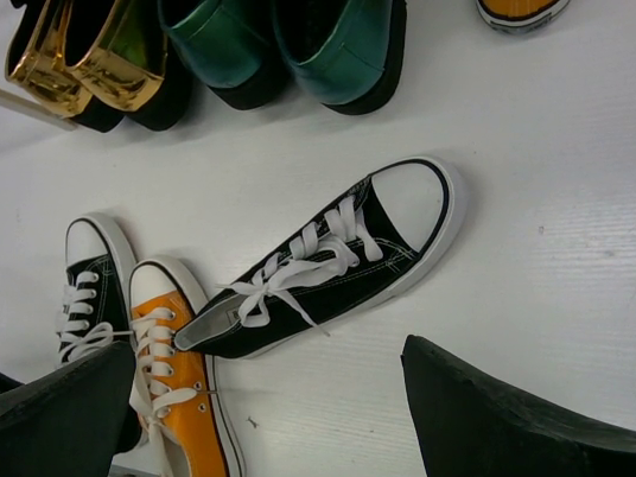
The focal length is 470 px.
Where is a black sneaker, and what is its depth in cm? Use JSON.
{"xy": [371, 243], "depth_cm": 33.7}
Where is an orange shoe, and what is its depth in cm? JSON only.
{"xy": [175, 394], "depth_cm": 39.7}
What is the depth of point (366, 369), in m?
0.391
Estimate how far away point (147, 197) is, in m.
0.507
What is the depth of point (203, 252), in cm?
47.0
